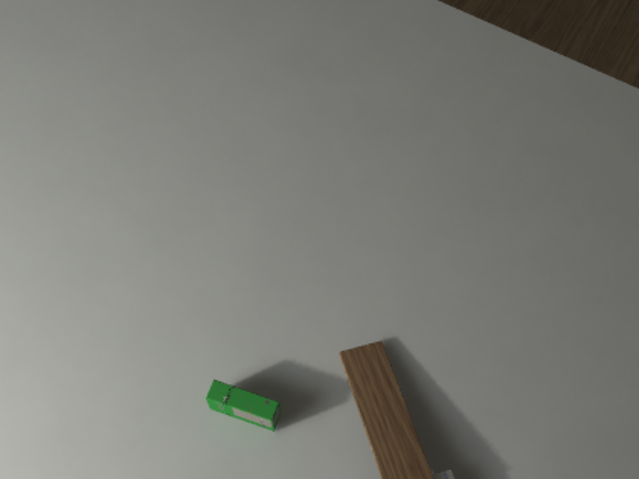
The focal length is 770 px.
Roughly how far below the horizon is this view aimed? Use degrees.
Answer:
60 deg
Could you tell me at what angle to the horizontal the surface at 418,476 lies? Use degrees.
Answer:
9 deg
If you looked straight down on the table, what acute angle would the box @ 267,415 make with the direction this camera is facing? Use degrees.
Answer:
71 deg
